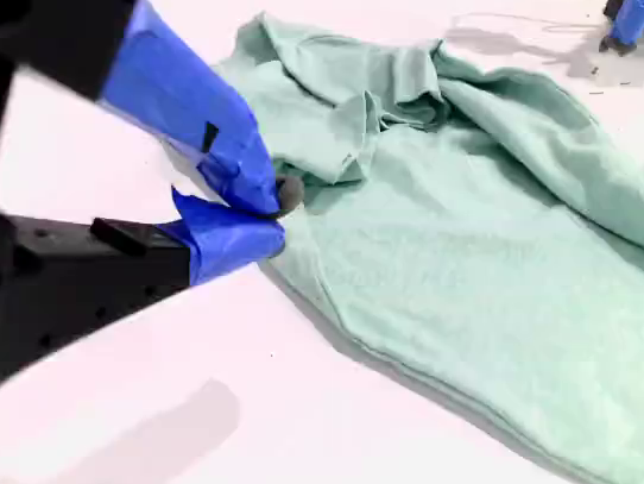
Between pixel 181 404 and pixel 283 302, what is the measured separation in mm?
46

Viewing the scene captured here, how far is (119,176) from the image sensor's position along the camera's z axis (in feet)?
0.736

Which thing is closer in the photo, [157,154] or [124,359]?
[124,359]

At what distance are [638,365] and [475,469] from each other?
0.202 feet

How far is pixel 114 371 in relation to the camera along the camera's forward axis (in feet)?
0.479

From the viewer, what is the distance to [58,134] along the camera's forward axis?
253 mm

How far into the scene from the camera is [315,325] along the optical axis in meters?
0.160

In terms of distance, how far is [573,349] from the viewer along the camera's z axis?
0.152 metres

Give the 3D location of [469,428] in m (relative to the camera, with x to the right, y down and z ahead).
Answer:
(0.038, 0.053, 0.134)

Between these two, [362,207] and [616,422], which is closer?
[616,422]

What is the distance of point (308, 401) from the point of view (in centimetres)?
13.9

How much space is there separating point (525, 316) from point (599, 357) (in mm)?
23

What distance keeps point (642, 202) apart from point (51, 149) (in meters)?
0.248

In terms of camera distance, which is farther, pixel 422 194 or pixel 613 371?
pixel 422 194

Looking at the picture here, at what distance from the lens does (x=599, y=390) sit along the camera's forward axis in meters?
0.142

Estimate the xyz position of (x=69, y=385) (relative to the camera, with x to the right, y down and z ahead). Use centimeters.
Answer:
(-6.8, 4.3, 14.2)

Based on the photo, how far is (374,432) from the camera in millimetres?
133

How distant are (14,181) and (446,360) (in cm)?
19.0

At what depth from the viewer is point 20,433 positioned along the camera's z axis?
13.1 centimetres

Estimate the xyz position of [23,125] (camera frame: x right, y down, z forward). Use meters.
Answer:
(-0.147, -0.063, 0.260)
